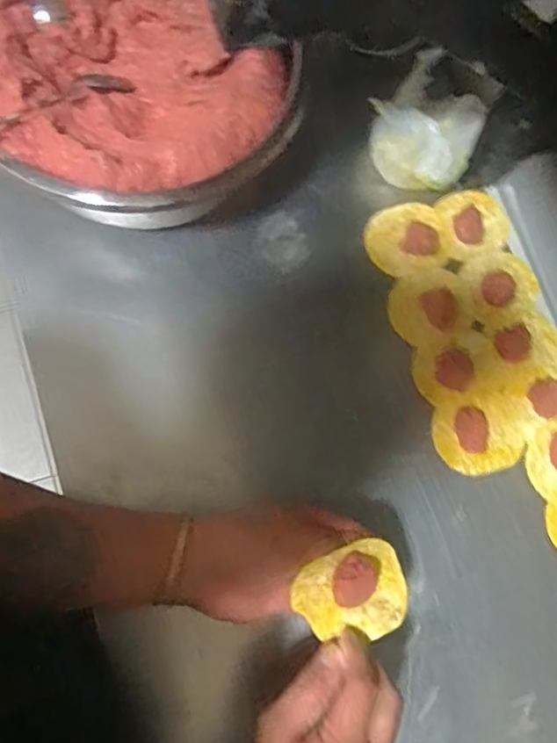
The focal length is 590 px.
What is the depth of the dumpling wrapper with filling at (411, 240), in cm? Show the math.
Edges: (364, 248), (444, 227)
Actual size ≈ 8.3 cm
Size in the image = √((444 - 364)² + (248 - 227)²) = 83 px
Depth = focal length · actual size / size in the image = 590 · 8.3 / 83 = 59.0 cm
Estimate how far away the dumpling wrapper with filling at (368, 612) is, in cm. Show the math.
Edges: (290, 589), (407, 589)
Actual size ≈ 8.6 cm
Size in the image = 407 - 290 = 117 px
Depth = focal length · actual size / size in the image = 590 · 8.6 / 117 = 43.4 cm
